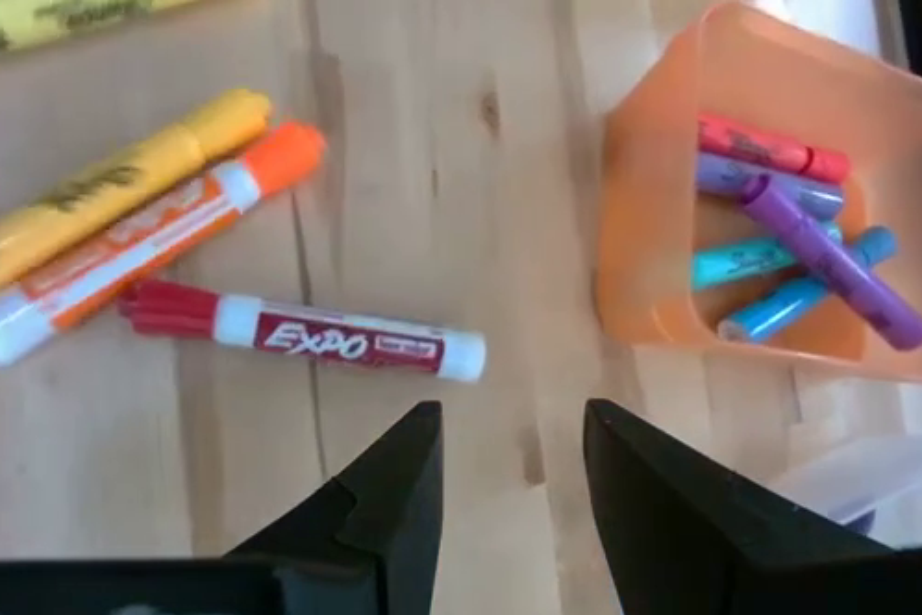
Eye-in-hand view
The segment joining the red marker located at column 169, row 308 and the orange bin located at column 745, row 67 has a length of twenty-four centimetres.
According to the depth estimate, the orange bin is twenty-four centimetres from the camera.
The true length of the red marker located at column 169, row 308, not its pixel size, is twelve centimetres.
